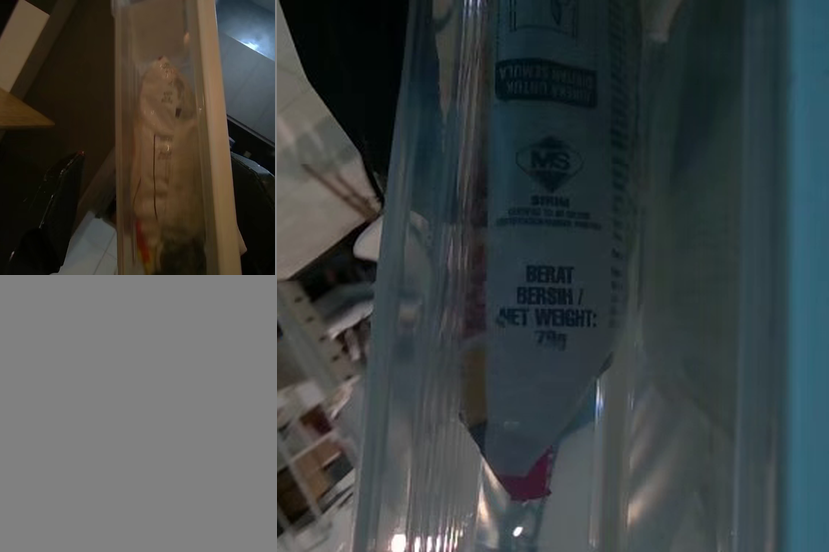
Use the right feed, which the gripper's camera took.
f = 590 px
Operator: For the log: distance between the surface at column 576, row 103 and the surface at column 551, row 277? (in cm) Digits only.
Robot: 2.3
Operator: What's the range from the camera to the surface at column 555, row 218? (in cm) Digits only.
Robot: 7.6
Operator: Depth of the surface at column 781, row 412 from the viewer? (in cm) Digits only.
Robot: 7.7
Operator: Estimate the real-world distance between the surface at column 781, row 412 and the surface at column 555, row 218. (in cm) Digits only.
Robot: 3.7
Operator: What depth does the camera see the surface at column 551, row 277 at? (in cm) Digits only.
Robot: 7.6
Operator: What's the depth of the surface at column 576, row 103 in this frame? (in cm) Digits only.
Robot: 7.7
